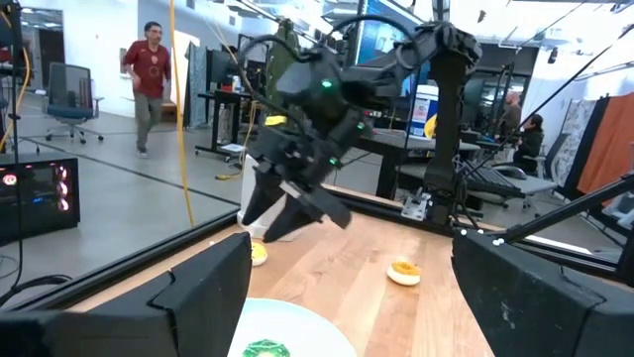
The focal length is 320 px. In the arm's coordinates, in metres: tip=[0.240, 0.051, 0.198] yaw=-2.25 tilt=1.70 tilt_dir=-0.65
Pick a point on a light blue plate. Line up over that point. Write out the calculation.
Light blue plate: at (275, 320)
Where the gripper would land: below the picture
Gap right in the picture: about -0.030 m
Gap up in the picture: about 0.212 m
Picture right, in the arm's axes = (cos(yaw), sin(yaw)) = (cos(-2.25), sin(-2.25)) = (-0.628, -0.778)
Picture up, in the arm's axes = (-sin(yaw), cos(yaw)) = (0.778, -0.628)
Move = gap right * picture right + gap up * picture up = -0.030 * (-0.628, -0.778) + 0.212 * (0.778, -0.628) = (0.184, -0.110) m
New position = tip + move = (0.240, 0.051) + (0.184, -0.110) = (0.424, -0.059) m
Length of the move = sqrt(0.184^2 + (-0.110)^2) = 0.214 m
Lined up to begin with (within 0.02 m)? 0.214 >= 0.02, so no
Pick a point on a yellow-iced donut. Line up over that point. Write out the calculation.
Yellow-iced donut: at (403, 273)
Where the gripper would land: below the picture
Gap right in the picture: about 0.148 m
Gap up in the picture: about 0.350 m
Picture right, in the arm's axes = (cos(yaw), sin(yaw)) = (cos(-2.25), sin(-2.25)) = (-0.628, -0.778)
Picture up, in the arm's axes = (-sin(yaw), cos(yaw)) = (0.778, -0.628)
Move = gap right * picture right + gap up * picture up = 0.148 * (-0.628, -0.778) + 0.350 * (0.778, -0.628) = (0.179, -0.335) m
New position = tip + move = (0.240, 0.051) + (0.179, -0.335) = (0.419, -0.284) m
Length of the move = sqrt(0.179^2 + (-0.335)^2) = 0.380 m
Lined up to begin with (within 0.02 m)? 0.380 >= 0.02, so no
